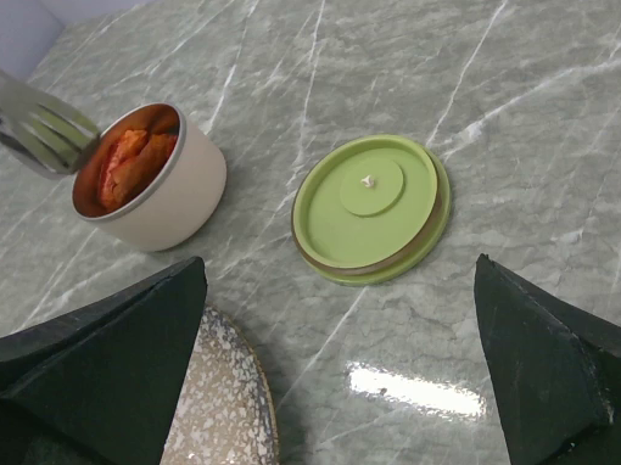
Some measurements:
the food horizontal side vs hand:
left
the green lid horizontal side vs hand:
right
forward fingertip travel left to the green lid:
12.8 centimeters
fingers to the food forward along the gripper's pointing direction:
22.1 centimeters
